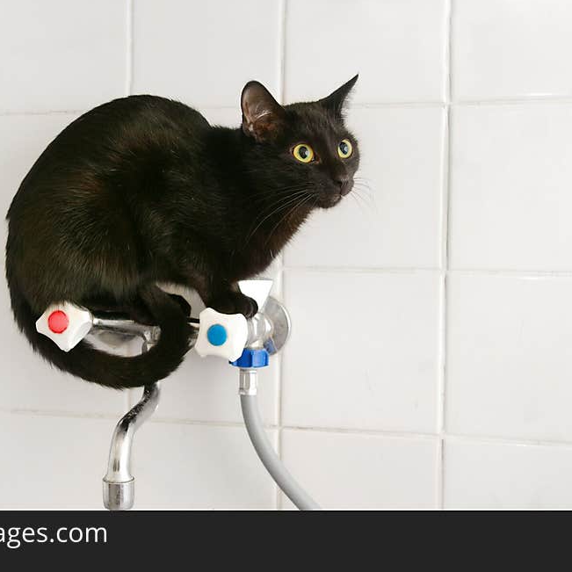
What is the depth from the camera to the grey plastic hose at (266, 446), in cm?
81.4
